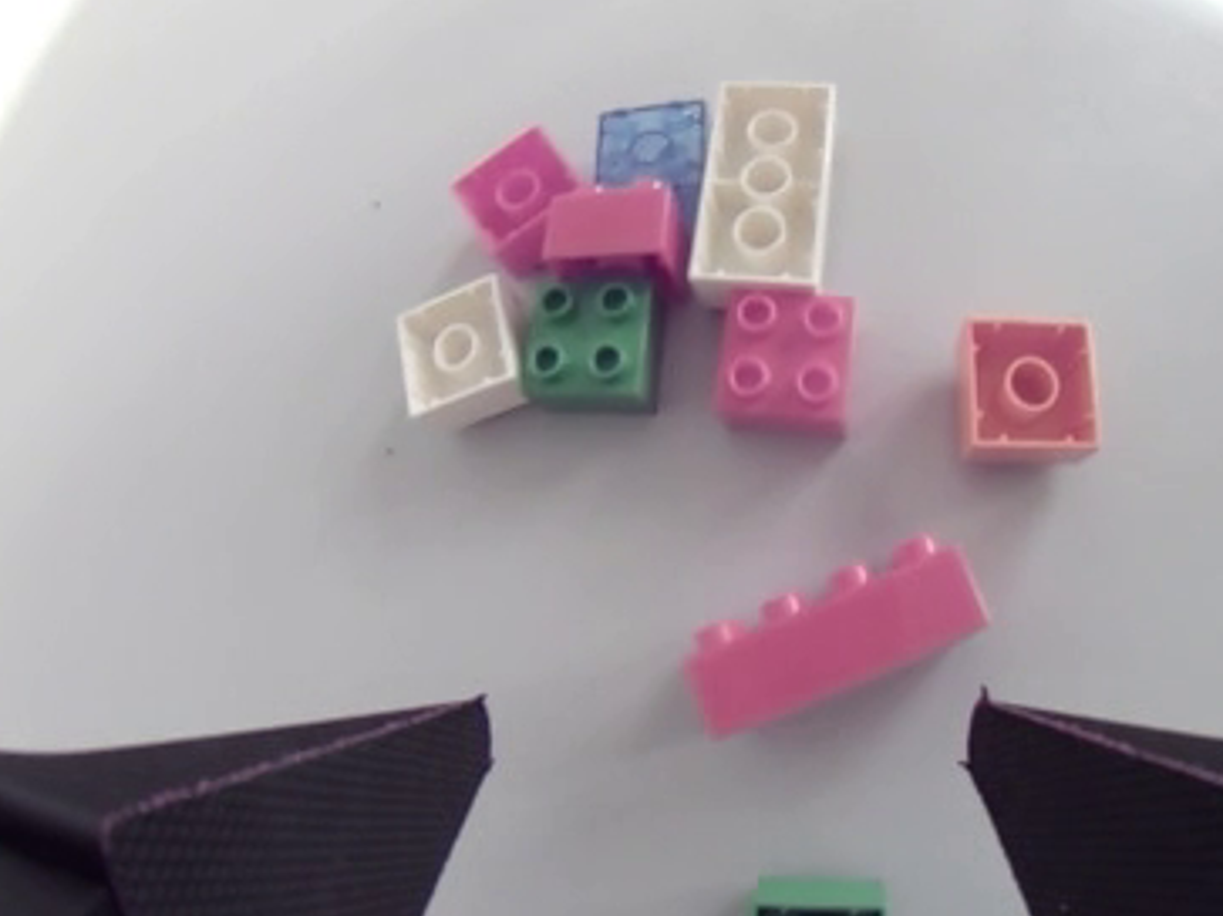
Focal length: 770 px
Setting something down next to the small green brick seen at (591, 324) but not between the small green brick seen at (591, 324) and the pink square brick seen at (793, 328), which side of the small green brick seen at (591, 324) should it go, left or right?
Left
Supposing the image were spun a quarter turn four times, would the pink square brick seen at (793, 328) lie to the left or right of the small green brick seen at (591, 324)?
Right
